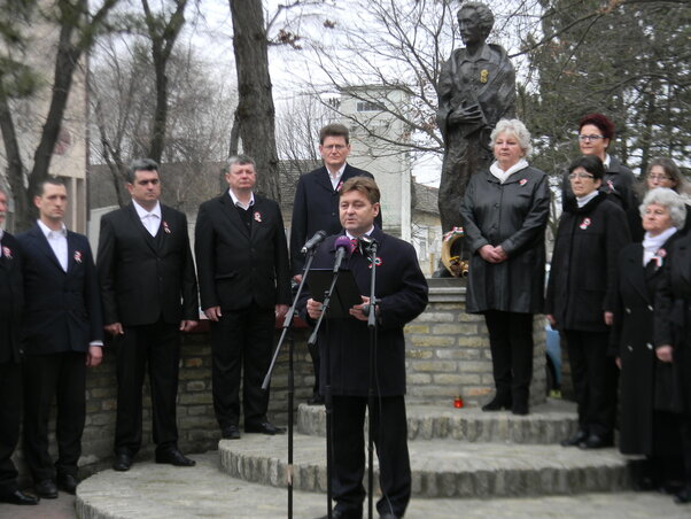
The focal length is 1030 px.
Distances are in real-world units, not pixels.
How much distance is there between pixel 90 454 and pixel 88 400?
42 centimetres

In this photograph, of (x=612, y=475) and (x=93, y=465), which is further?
(x=93, y=465)

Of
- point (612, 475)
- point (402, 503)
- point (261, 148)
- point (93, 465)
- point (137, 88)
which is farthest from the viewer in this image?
point (137, 88)

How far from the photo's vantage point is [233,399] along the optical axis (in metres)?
8.09

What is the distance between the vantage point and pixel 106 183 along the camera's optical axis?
3616 cm

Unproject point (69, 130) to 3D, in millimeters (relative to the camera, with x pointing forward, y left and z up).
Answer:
(20922, 5627, 2632)

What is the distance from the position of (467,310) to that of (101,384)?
2970 mm

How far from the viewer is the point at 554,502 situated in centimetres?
654

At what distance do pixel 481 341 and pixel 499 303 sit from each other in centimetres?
79

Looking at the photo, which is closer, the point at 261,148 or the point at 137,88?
the point at 261,148

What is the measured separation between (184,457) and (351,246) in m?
3.30

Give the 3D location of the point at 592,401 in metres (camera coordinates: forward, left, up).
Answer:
(7.27, -1.75, -1.00)

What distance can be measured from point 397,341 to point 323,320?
425 millimetres

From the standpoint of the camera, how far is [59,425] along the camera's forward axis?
7383mm

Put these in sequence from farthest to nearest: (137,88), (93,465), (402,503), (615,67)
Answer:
(137,88) > (615,67) > (93,465) > (402,503)

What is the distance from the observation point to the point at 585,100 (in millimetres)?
15508

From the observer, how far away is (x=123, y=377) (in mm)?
7719

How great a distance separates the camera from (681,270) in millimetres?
6461

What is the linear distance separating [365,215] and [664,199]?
2.31 metres

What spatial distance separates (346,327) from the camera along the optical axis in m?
5.54

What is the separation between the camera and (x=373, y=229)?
574 centimetres

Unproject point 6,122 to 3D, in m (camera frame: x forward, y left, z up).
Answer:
(12.82, 4.24, 1.71)

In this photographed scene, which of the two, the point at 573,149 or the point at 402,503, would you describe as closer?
the point at 402,503
